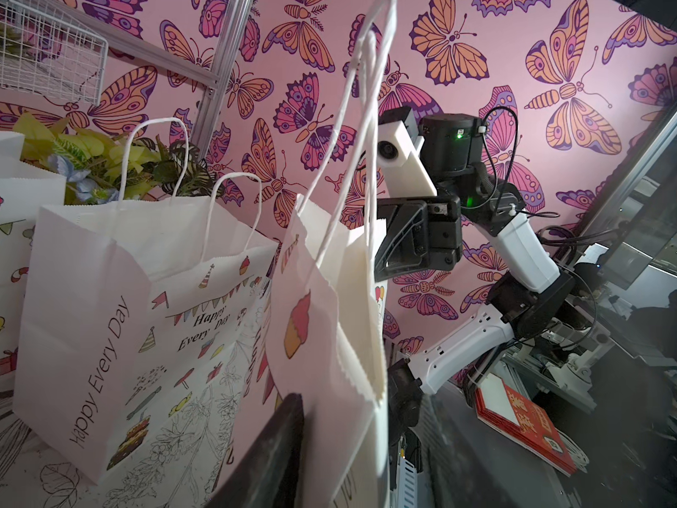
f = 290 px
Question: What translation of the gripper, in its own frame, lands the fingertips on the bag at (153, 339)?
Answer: 21.2 centimeters to the left / 11.8 centimeters down / 15.5 centimeters forward

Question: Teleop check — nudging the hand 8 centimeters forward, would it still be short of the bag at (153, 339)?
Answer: yes

